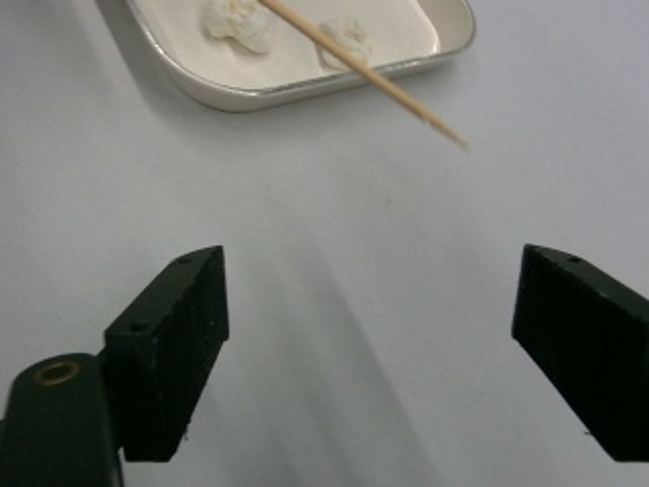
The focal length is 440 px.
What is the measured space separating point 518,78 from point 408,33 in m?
0.068

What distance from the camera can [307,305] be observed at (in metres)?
0.142

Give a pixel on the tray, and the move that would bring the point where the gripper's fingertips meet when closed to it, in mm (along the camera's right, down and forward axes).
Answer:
(238, 94), offset (-38, -54, 30)

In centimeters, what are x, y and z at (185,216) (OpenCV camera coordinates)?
(-4.3, -0.9, 13.9)

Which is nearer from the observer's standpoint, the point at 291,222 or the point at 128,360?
the point at 128,360

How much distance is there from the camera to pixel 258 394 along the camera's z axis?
0.126 meters

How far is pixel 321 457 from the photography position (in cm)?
12.5

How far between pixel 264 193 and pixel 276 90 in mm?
35

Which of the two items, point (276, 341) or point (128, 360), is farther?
point (276, 341)

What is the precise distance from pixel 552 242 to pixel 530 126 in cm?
6.4

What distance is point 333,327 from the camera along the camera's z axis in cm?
14.2

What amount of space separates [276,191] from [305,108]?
0.134ft

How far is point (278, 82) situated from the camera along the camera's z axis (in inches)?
6.65

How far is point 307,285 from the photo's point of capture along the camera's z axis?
0.144 metres

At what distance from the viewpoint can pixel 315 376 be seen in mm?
134

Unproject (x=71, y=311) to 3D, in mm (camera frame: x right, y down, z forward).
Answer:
(-67, 18, 117)

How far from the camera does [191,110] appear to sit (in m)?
0.154

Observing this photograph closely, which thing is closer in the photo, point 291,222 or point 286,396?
point 286,396
